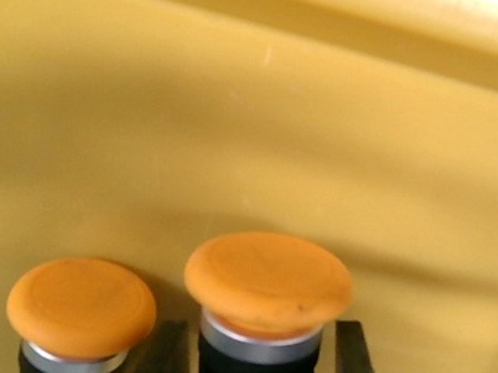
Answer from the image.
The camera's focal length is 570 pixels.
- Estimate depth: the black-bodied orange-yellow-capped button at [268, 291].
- 121 millimeters.
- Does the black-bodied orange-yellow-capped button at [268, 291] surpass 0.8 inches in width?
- Yes.
